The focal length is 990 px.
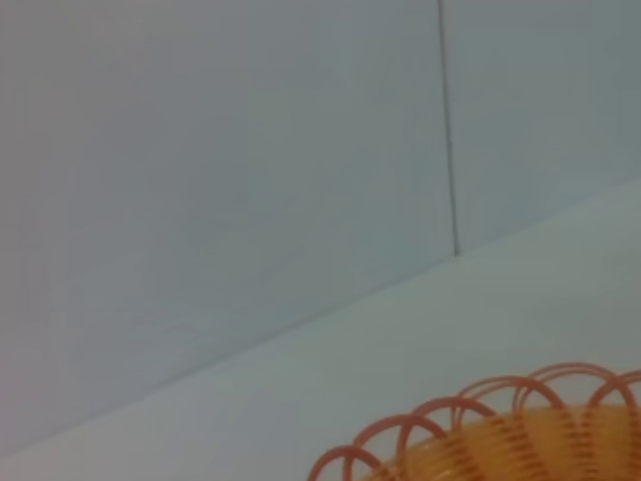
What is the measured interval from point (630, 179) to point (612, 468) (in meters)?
0.570

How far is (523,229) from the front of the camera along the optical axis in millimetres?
776

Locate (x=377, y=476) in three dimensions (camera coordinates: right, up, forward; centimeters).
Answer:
(1.9, -8.1, 33.5)

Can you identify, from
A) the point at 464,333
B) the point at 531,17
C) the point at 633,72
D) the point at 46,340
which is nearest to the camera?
the point at 46,340

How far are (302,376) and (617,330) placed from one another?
7.04 inches

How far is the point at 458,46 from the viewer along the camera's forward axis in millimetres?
688

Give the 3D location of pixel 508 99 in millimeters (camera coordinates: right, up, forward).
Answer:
(140, 105, 740)

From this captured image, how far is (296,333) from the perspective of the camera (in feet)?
1.990

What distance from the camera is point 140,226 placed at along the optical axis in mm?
520

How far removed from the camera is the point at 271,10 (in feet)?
1.850

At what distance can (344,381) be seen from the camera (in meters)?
0.527

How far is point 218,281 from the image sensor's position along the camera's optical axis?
0.563m

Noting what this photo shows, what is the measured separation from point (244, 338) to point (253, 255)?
5.0 centimetres

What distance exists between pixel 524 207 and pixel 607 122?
0.133 m

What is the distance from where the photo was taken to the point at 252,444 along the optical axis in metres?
0.467

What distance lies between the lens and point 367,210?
645 millimetres

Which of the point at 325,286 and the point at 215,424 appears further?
the point at 325,286

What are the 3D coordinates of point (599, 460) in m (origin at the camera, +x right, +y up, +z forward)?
(0.105, -0.083, 0.368)

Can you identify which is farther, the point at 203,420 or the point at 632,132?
the point at 632,132

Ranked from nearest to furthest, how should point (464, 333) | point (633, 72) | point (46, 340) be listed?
1. point (46, 340)
2. point (464, 333)
3. point (633, 72)

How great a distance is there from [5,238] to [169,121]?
10.7 cm

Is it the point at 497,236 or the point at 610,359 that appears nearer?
the point at 610,359

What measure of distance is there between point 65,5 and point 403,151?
0.858ft
